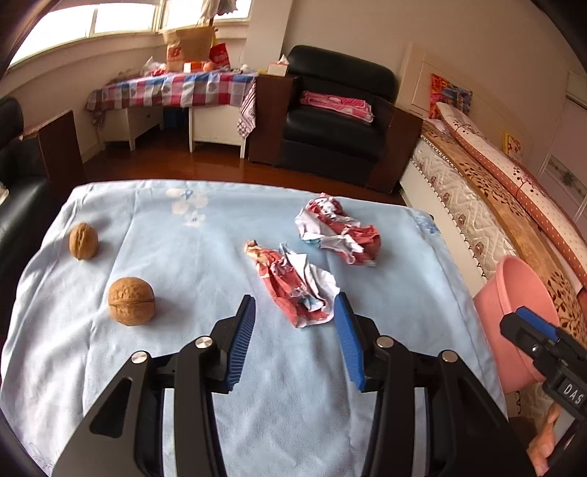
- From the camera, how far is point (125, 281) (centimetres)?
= 12.3
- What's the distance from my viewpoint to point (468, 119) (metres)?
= 1.053
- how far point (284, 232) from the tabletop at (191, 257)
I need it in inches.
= 3.7
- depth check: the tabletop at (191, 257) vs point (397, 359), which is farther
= tabletop at (191, 257)
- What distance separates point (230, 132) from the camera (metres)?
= 1.197
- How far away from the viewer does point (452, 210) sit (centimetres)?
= 76.7
